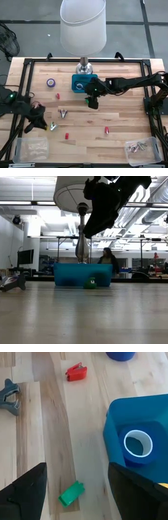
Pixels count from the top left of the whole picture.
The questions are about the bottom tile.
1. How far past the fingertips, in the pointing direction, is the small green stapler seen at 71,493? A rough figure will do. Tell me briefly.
The small green stapler seen at 71,493: 9 centimeters.
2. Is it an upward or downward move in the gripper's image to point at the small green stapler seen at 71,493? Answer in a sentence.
Move down in the image.
